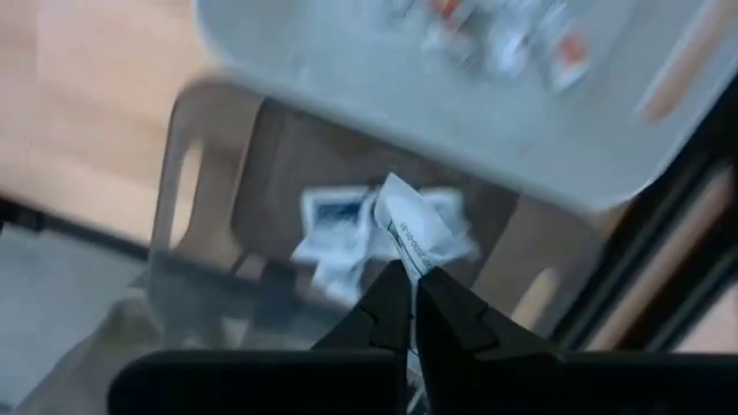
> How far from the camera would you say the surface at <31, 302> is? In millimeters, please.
300 millimeters
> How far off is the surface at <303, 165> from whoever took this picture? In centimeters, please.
24 centimeters
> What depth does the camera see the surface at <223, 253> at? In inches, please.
11 inches
